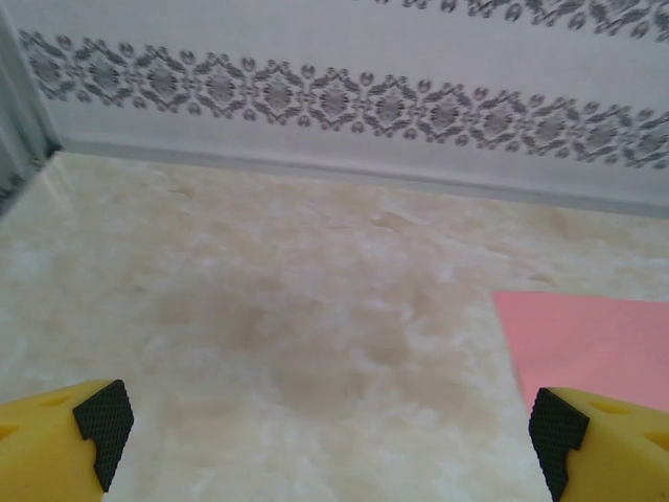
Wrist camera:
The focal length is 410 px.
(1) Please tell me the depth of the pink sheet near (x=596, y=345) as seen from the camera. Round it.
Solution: 35 cm
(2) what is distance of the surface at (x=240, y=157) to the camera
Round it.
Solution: 47 cm
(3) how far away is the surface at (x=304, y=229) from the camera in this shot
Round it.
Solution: 41 cm
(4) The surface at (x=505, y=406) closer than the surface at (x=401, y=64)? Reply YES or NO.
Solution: YES
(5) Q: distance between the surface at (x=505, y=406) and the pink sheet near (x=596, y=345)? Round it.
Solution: 11 cm
